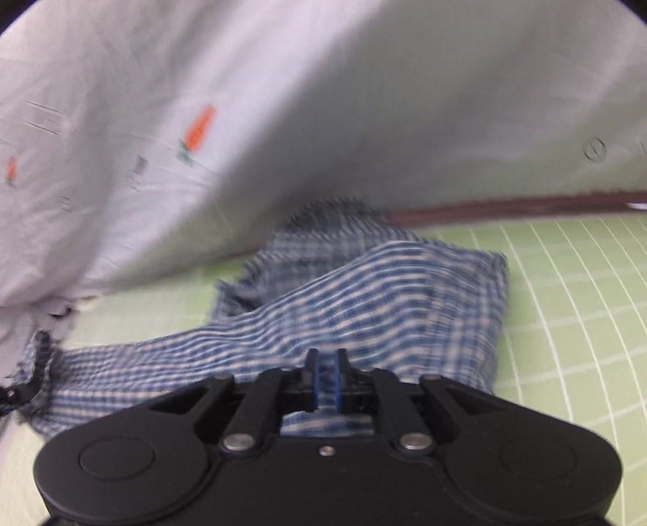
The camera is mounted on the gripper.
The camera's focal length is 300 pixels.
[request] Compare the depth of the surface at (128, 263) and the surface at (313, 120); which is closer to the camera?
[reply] the surface at (313, 120)
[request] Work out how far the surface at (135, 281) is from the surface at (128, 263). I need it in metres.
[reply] 0.057 meters
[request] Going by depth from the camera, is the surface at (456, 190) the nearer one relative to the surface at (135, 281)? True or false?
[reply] true
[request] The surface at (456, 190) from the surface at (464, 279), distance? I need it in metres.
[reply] 0.146 meters
